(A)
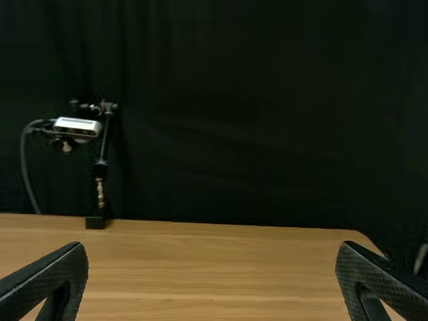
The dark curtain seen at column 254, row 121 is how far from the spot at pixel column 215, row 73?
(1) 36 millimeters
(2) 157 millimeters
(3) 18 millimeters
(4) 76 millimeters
(2)
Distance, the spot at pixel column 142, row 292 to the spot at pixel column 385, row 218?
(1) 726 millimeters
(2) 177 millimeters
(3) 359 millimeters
(1)
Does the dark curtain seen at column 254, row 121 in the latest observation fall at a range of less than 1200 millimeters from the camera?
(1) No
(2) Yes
(2)
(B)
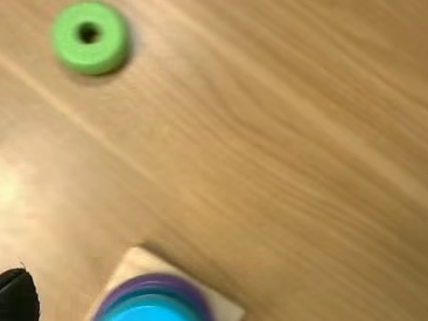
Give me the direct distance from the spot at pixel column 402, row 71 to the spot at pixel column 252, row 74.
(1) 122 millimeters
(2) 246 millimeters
(1)
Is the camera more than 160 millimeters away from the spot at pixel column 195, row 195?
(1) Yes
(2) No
(1)
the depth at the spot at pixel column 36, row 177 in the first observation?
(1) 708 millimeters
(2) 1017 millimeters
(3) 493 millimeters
(1)
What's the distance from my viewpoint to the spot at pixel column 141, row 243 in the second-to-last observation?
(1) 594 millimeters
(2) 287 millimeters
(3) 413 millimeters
(1)
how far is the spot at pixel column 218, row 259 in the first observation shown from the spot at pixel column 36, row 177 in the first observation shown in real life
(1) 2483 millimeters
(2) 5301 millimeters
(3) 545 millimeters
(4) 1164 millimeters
(3)
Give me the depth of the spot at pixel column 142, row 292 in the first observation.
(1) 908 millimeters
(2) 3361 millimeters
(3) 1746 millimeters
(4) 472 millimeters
(4)
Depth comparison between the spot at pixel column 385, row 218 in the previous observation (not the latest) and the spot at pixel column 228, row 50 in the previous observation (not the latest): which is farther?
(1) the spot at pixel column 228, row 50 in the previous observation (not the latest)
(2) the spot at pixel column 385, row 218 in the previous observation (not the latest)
(2)
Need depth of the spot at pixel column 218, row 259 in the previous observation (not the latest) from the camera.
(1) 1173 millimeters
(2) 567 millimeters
(2)
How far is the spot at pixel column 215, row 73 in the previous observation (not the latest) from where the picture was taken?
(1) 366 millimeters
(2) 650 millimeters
(2)
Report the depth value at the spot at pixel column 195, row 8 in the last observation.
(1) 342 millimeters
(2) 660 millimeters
(1)
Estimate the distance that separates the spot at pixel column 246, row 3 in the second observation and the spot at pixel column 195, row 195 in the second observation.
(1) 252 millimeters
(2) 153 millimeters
(2)
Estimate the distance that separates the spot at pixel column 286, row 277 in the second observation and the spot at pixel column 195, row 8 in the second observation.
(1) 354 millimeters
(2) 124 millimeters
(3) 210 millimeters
(3)
